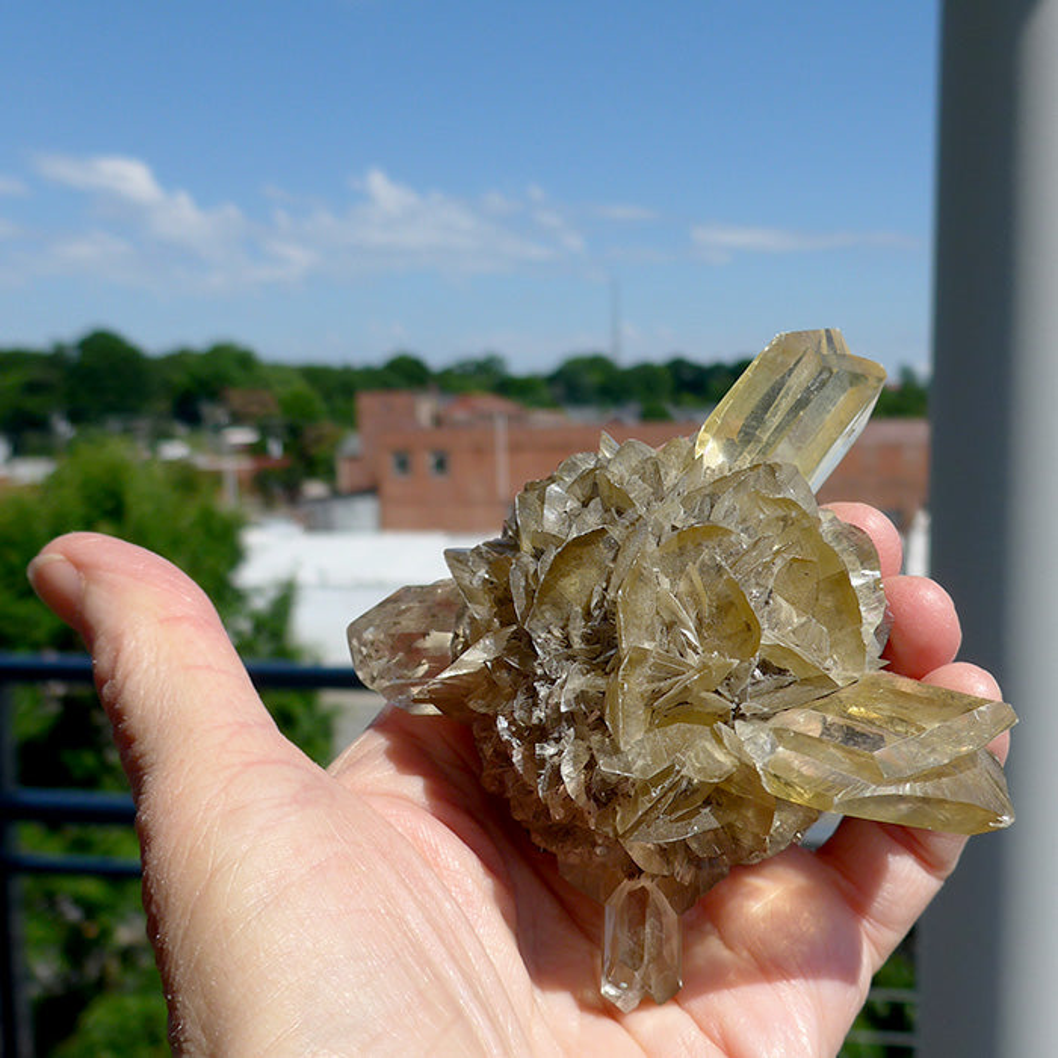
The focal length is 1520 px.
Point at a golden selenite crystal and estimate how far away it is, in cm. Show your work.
Location: (688, 658)
Edges: (494, 791), (863, 537)
Apparent span = √((863 − 494)² + (791 − 537)²) = 448 px
Real span ≈ 6.7 cm
Depth = focal length × real span / apparent span = 1520 × 6.7 / 448 = 22.7 cm
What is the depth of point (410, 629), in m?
0.263
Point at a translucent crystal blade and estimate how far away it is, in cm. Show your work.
Location: (887, 754)
Edges: (742, 739), (999, 770)
Apparent span = √((999 − 742)² + (770 − 739)²) = 259 px
Real span ≈ 3.7 cm
Depth = focal length × real span / apparent span = 1520 × 3.7 / 259 = 21.7 cm
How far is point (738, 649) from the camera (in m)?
0.221
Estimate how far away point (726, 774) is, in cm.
21.8
